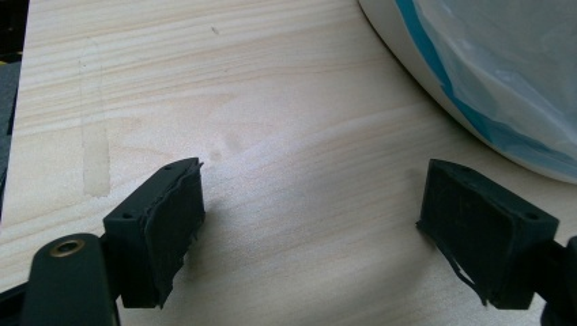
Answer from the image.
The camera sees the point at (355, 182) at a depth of 110 mm.
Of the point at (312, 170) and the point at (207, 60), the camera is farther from the point at (207, 60).
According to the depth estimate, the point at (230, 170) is 112 mm from the camera.
